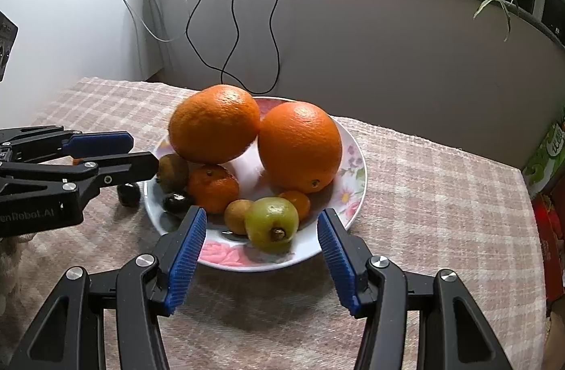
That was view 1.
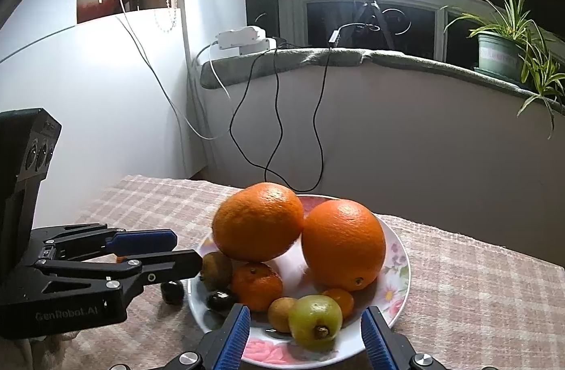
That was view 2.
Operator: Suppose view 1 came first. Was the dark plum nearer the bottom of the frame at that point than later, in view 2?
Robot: no
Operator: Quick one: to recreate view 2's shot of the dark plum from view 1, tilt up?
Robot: yes
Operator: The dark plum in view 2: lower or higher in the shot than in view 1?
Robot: lower
